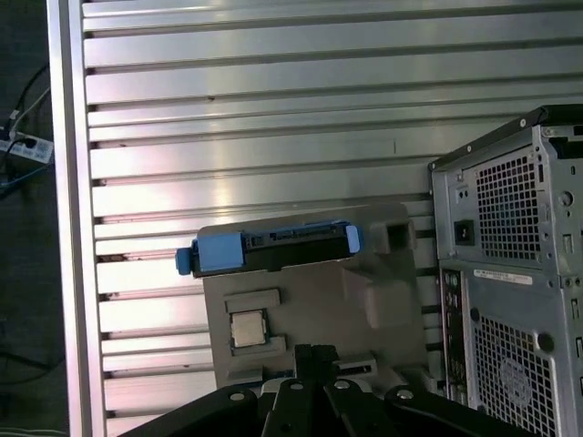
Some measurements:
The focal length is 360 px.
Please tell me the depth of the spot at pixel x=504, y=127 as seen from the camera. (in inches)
The camera is 10 in from the spot at pixel x=504, y=127.
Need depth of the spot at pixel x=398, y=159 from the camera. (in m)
It's 0.39 m away.
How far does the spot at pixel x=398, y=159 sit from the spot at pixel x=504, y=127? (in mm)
Around 139 mm, point to point.
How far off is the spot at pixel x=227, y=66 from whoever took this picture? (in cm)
39 cm or so.
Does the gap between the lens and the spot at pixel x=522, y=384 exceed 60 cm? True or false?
false
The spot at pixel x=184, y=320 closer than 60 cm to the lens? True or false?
true
